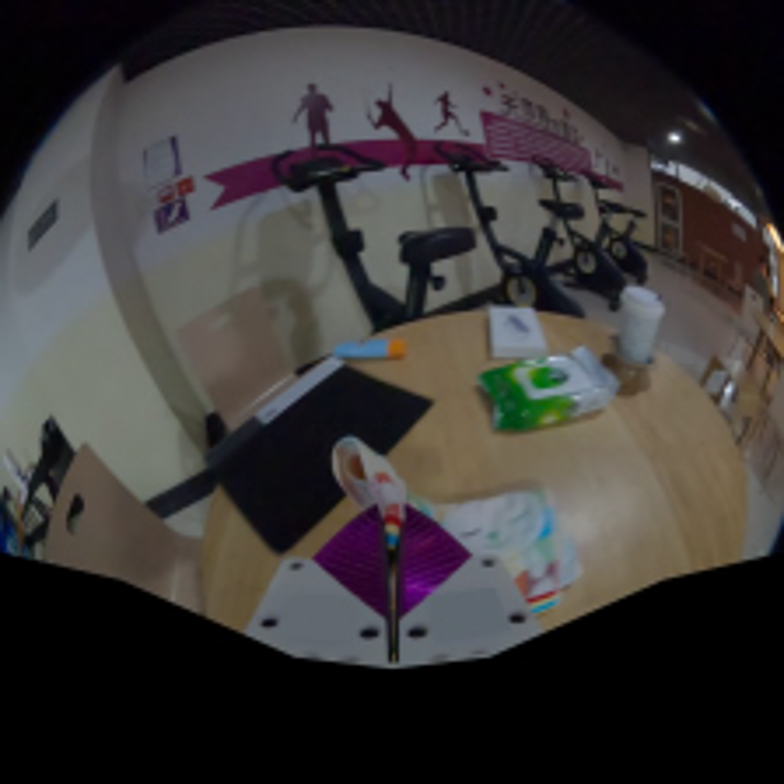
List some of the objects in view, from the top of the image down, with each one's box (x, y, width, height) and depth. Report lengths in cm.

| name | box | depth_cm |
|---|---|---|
| black exercise bike | [273, 144, 203, 188] | 110.4 |
| black exercise bike | [434, 144, 150, 174] | 184.6 |
| black exercise bike | [532, 158, 94, 154] | 246.3 |
| black exercise bike | [581, 172, 67, 112] | 297.3 |
| beige chair | [178, 287, 116, 143] | 111.0 |
| white cup | [620, 287, 45, 77] | 36.3 |
| green wet wipes pack | [480, 346, 136, 84] | 40.0 |
| black mat | [206, 368, 224, 185] | 39.7 |
| colorful plastic package | [315, 438, 266, 178] | 27.1 |

